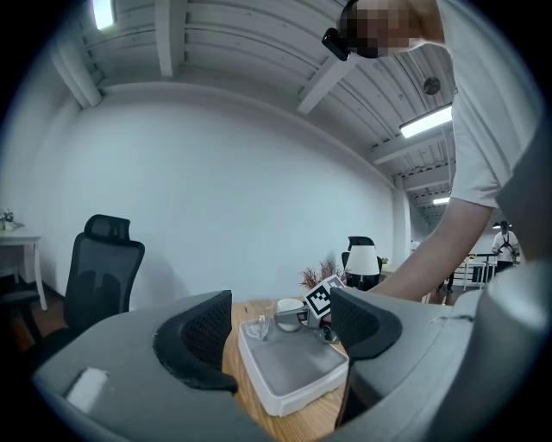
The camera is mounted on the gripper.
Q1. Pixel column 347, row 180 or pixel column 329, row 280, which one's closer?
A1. pixel column 329, row 280

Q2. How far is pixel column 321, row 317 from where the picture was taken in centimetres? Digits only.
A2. 24

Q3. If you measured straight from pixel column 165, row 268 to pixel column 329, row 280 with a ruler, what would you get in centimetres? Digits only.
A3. 121

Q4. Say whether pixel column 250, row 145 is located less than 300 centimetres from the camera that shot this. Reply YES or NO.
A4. YES

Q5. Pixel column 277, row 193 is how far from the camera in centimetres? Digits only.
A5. 127

